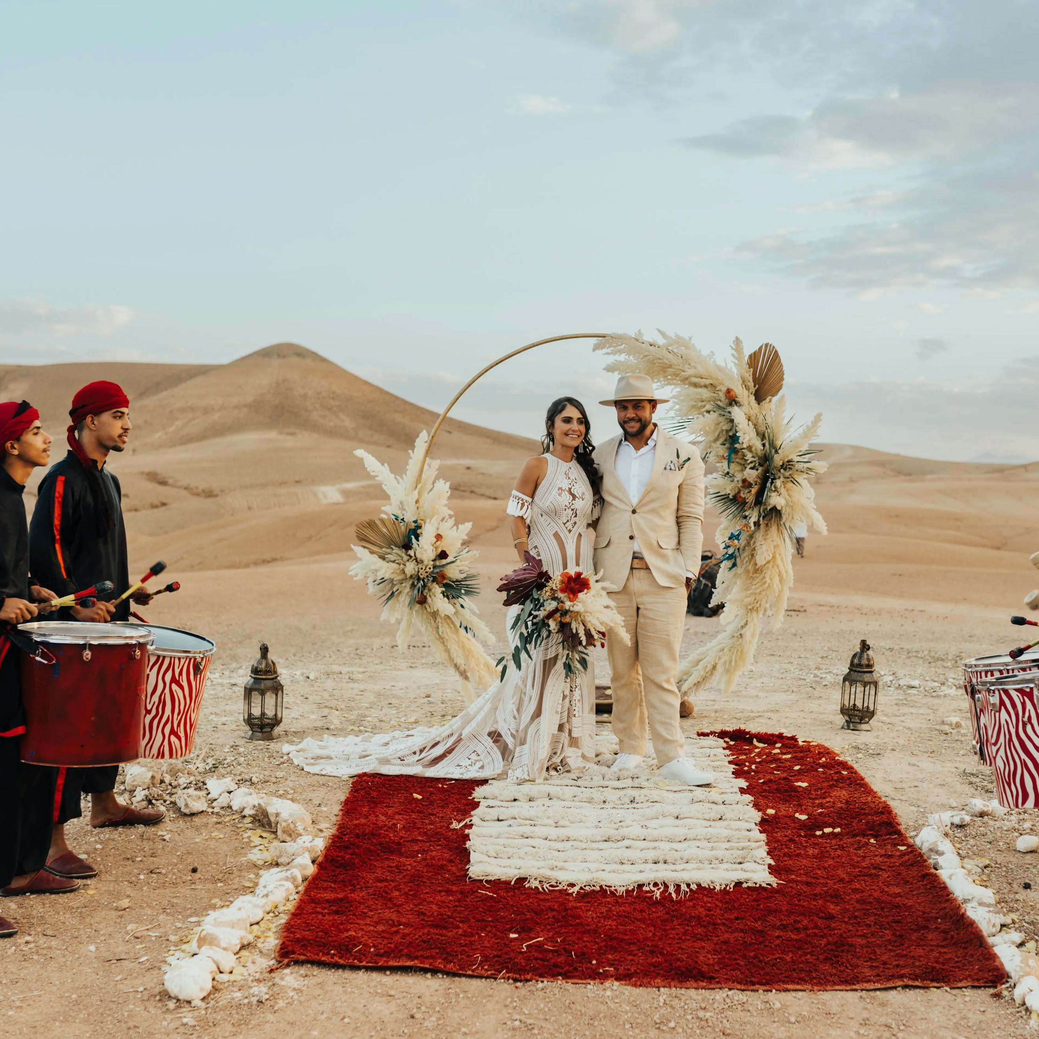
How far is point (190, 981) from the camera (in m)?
3.896
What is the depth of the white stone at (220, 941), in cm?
416.4
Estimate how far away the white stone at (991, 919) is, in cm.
457.4
